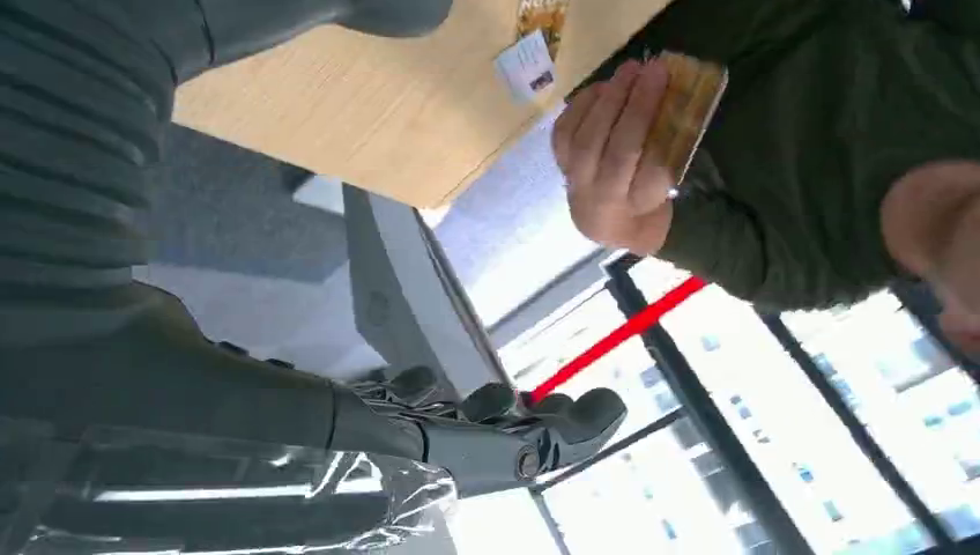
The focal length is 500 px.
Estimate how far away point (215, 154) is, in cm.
126.9
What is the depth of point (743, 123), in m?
0.666
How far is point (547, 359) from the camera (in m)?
3.455
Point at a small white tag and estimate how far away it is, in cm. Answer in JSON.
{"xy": [525, 66], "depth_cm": 49.3}
